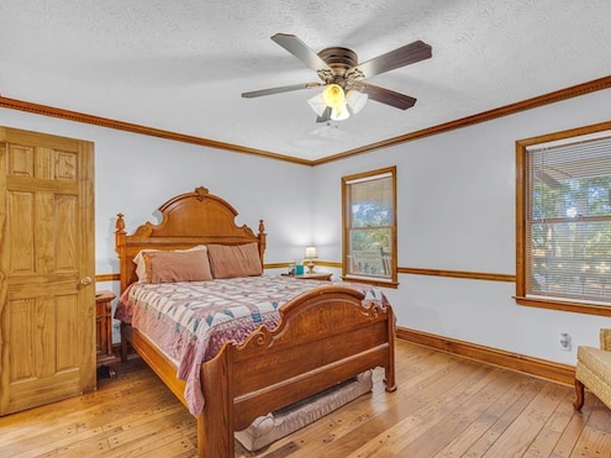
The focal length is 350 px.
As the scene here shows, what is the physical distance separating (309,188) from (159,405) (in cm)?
385

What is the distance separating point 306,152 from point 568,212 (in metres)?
3.34

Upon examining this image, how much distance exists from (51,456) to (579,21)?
4100mm

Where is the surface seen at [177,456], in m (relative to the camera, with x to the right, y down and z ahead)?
(-0.77, 1.37, 2.12)

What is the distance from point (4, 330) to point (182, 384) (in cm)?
154

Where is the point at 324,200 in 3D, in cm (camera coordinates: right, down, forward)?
(31, -45, 562)

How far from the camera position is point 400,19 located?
2054mm

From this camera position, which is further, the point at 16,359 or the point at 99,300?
the point at 99,300

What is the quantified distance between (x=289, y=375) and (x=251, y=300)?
0.58 metres

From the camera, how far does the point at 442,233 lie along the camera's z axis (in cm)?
392

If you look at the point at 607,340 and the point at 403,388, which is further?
the point at 403,388

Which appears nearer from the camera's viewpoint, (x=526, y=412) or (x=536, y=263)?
(x=526, y=412)

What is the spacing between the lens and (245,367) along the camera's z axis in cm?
207

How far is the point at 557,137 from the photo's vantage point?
3.03 m

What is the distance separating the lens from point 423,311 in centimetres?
407

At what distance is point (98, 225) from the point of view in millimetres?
3875

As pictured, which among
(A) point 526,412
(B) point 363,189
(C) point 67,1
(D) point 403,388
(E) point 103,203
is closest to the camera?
(C) point 67,1

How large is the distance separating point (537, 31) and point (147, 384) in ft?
13.2

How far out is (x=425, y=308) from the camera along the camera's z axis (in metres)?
4.06

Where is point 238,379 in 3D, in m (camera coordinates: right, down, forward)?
(-0.38, 0.88, 2.04)

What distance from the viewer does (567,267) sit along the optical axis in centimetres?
298

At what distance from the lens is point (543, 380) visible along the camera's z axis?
2.96 metres

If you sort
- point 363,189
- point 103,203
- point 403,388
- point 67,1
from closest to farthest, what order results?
point 67,1
point 403,388
point 103,203
point 363,189
